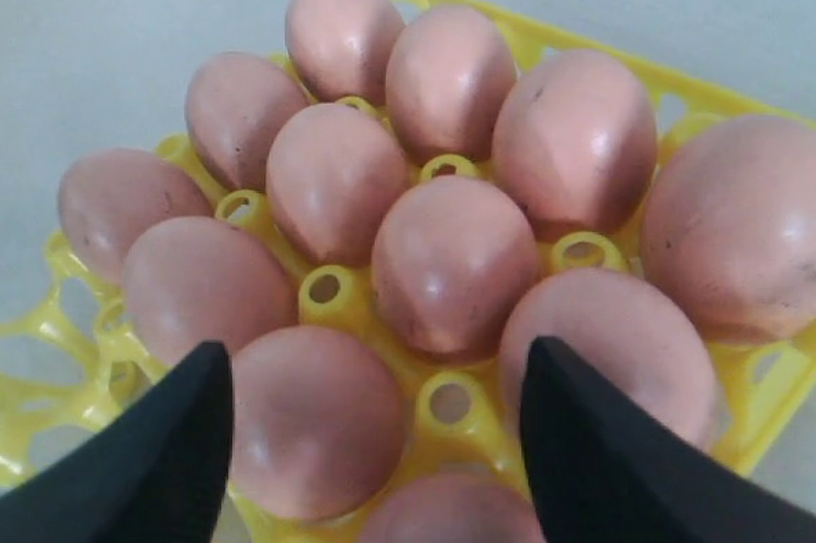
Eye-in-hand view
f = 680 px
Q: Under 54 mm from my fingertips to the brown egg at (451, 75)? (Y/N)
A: N
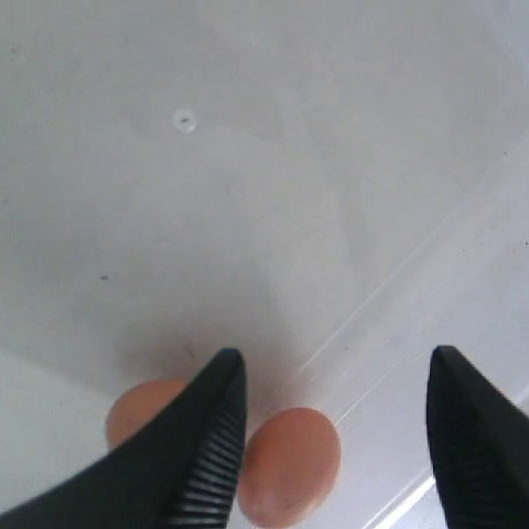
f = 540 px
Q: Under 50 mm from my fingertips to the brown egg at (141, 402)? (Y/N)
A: N
